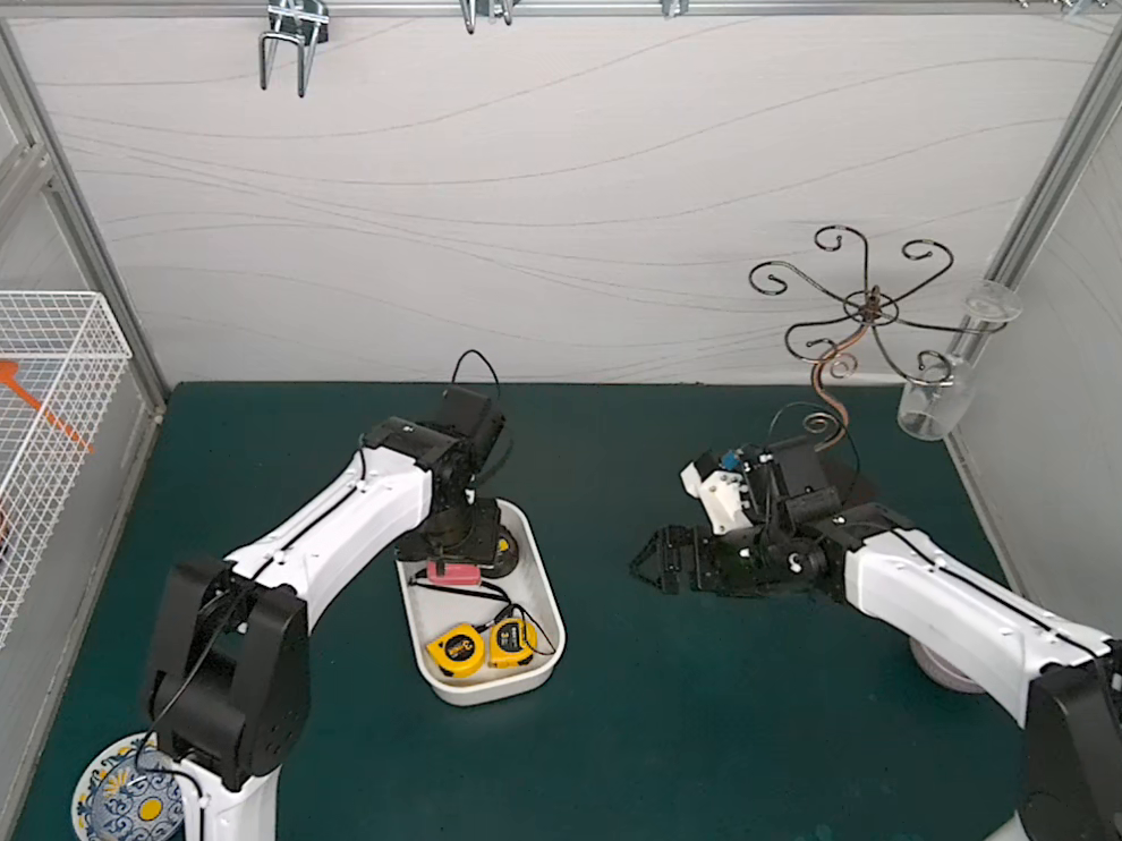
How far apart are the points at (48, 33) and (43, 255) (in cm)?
24.5
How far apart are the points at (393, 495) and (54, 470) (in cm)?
29.8
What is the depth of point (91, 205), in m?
1.02
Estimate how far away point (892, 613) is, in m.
0.60
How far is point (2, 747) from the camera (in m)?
0.88
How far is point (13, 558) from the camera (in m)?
0.64
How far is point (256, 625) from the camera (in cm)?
50.1
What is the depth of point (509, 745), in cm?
90.5
